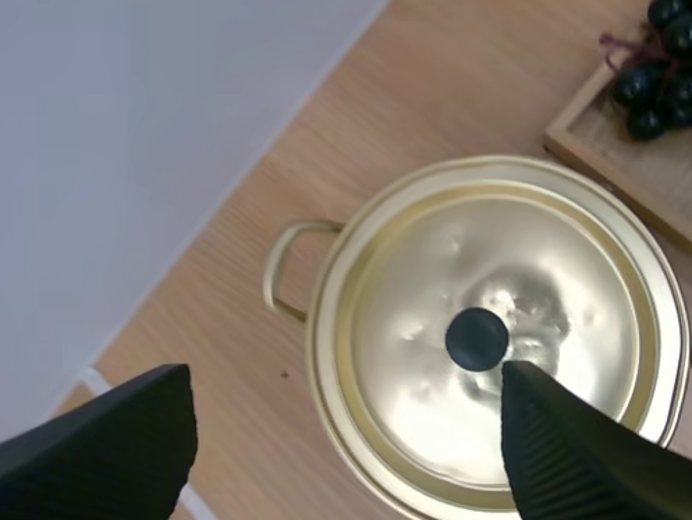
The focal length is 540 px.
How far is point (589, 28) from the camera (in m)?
0.28
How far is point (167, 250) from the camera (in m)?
0.32
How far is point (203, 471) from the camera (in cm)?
30.4
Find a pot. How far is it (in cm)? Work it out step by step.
Position in the image: (513, 247)
Edges: (325, 428), (675, 279)
Size in pixels = sqrt((675 - 325)^2 + (428 - 279)^2) = 380 px
True size: about 14.5 cm
Depth = focal length * true size / size in pixels = 540 * 14.5 / 380 = 20.6 cm
